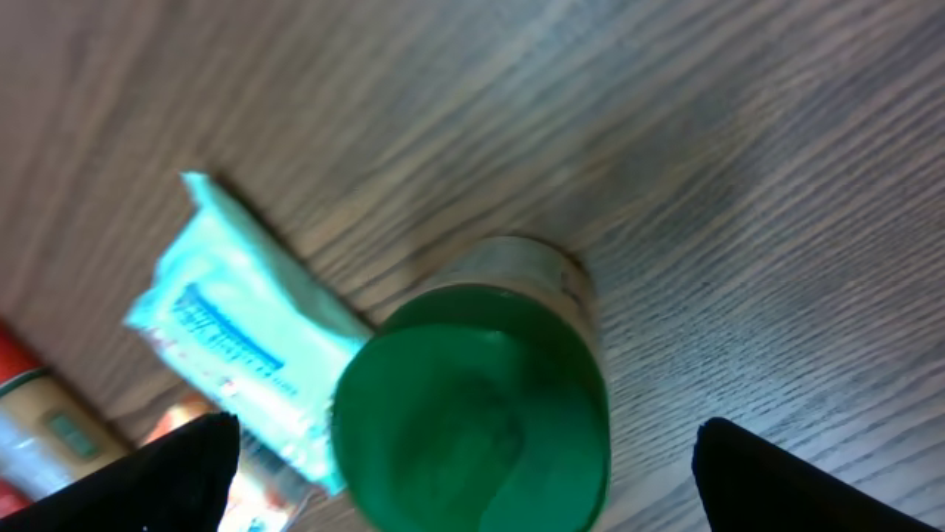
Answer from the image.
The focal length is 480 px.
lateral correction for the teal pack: Left.
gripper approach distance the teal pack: 87 mm.
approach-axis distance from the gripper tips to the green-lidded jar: 9 mm.
